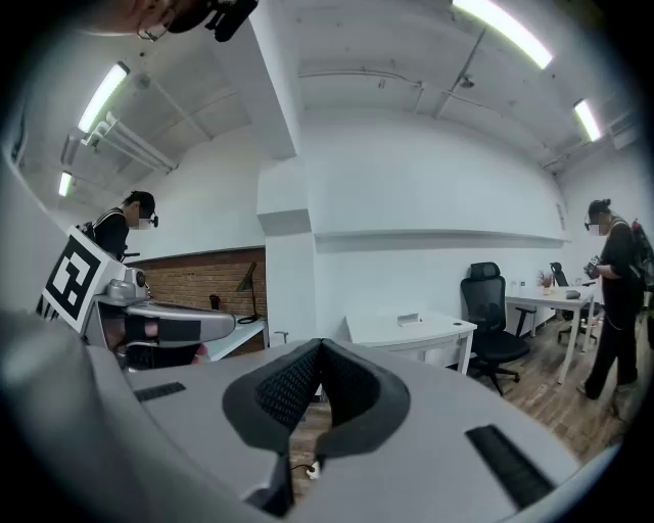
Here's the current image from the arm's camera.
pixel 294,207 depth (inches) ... 42.0
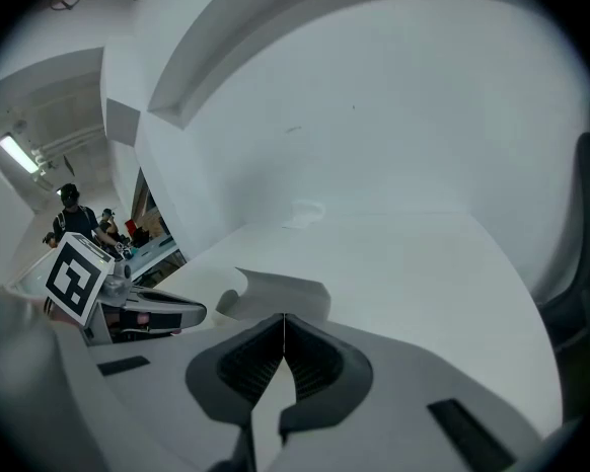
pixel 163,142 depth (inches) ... 20.2
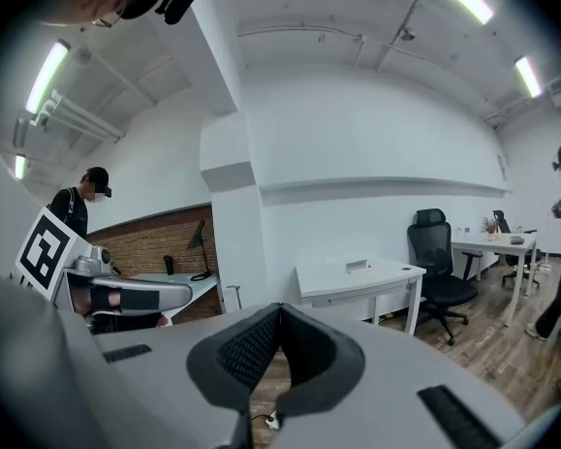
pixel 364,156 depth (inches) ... 43.9
